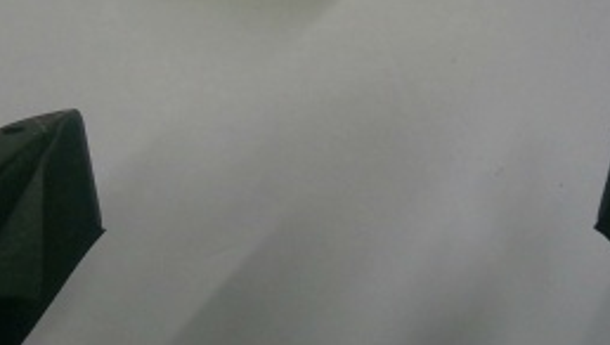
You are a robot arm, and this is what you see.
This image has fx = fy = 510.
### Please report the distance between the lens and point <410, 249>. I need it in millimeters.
About 124 mm

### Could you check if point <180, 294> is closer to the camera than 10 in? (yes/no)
Yes

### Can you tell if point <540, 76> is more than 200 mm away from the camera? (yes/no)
No

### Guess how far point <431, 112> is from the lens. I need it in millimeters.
About 144 mm

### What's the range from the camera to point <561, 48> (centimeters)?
About 15.5 cm

